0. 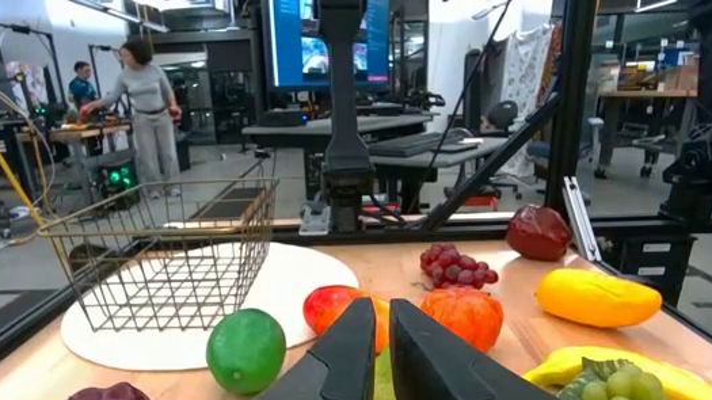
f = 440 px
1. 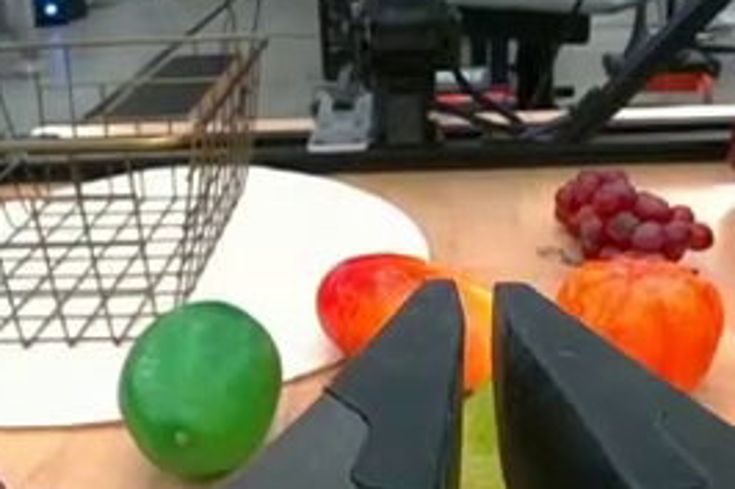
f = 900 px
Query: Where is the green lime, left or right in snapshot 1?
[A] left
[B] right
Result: [A]
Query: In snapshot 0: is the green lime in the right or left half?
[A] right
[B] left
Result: [B]
